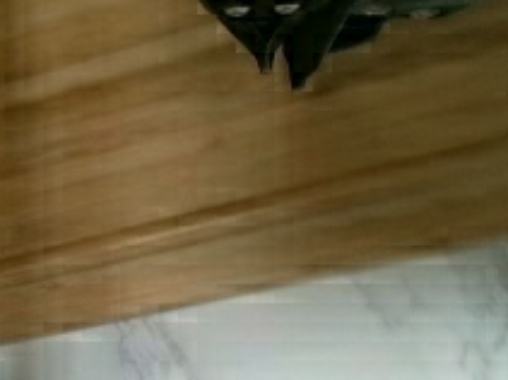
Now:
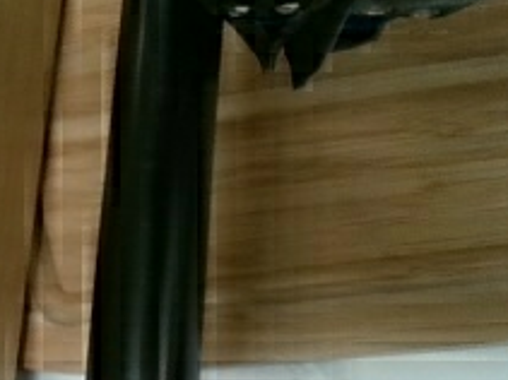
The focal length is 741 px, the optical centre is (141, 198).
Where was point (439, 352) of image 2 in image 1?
[241, 298]
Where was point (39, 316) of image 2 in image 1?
out of view
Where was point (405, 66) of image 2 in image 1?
[190, 37]
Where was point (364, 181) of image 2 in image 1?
[161, 149]
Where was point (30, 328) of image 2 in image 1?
out of view
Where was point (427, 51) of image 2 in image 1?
[208, 21]
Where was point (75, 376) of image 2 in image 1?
out of view
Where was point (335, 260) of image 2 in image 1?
[142, 225]
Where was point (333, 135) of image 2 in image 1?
[131, 109]
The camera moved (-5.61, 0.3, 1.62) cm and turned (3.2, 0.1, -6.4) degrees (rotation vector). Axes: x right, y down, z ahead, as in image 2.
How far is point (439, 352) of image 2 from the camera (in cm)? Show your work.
Same point in image 1: (241, 298)
Lens distortion: small
Corrected for the turn = (241, 298) rotated by (-3.2, -0.1, 6.4) degrees = (226, 351)
Parallax in x = 226 - 439 = -213 px
Pixels from centre = 226 - 141 = 85 px
Depth = (focal length * move right - pixels from centre * move ahead) / parallax = (741 * (-5.61) - 85 * 1.62) / (-213) = (-4157.01 - 137.7) / (-213) = -4294.71 / (-213) = 20.2 cm
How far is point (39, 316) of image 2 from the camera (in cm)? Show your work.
Same point in image 1: out of view, so can't triangulate
Depth by eye: about 21.8 cm
